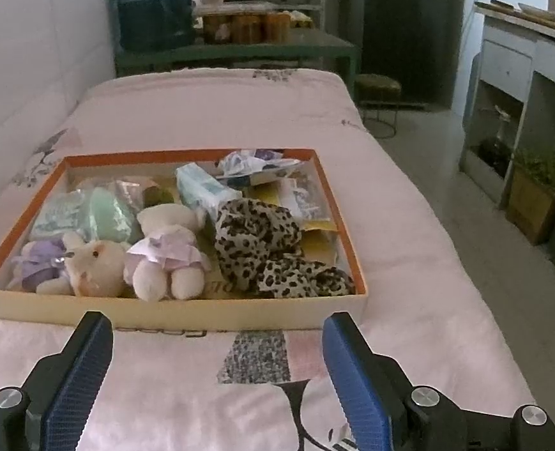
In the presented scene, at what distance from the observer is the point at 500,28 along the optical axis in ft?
3.986

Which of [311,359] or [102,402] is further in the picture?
[311,359]

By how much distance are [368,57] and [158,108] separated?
184.7cm

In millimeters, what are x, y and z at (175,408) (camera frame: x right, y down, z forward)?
(-60, 114, 220)

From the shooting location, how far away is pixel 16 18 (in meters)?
0.455

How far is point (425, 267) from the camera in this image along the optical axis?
341mm

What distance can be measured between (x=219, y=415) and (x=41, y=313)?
0.501 feet

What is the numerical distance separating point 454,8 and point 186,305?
8.453 feet

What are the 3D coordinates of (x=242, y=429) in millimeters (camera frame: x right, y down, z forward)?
(-18, 122, 214)

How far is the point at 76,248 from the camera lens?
0.273 m

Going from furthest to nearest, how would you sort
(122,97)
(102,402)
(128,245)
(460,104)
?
(460,104) > (122,97) > (128,245) > (102,402)

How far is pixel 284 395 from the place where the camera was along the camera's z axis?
236 mm

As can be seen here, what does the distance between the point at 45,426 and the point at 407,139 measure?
2.096 meters

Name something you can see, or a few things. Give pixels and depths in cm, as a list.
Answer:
- pink-covered bed (164, 449): 19.6 cm
- leopard-print cloth (273, 251): 30.4 cm
- purple-dressed plush (36, 267): 26.9 cm
- pink-dressed bear (164, 257): 25.8 cm
- shallow cardboard box (177, 312): 25.6 cm

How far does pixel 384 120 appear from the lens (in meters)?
2.171

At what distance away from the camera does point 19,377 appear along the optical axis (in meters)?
0.217

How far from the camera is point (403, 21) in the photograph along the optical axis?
80.71 inches

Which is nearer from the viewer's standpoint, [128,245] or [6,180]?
[128,245]
